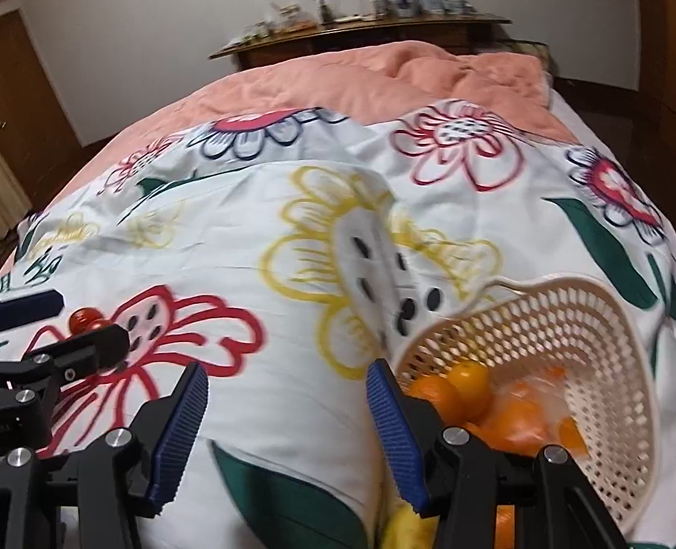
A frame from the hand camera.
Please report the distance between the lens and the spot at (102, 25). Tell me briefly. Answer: From where the picture was taken, the spot at (102, 25) is about 213.8 centimetres away.
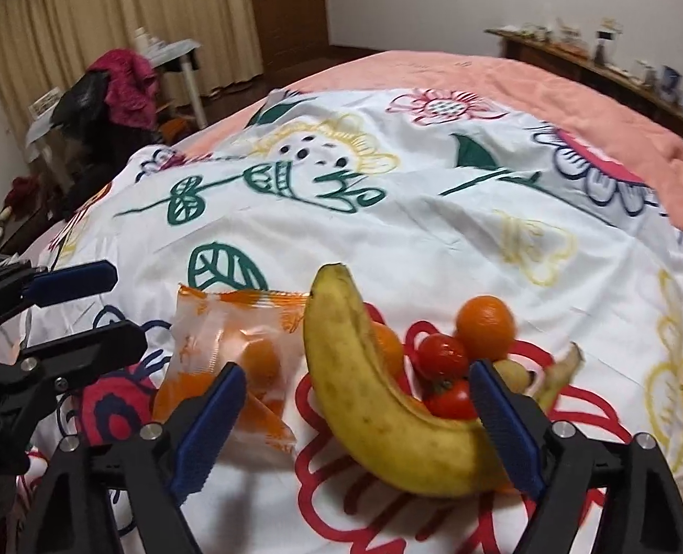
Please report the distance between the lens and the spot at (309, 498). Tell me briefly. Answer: From where the picture was taken, the spot at (309, 498) is about 13.0 centimetres away.
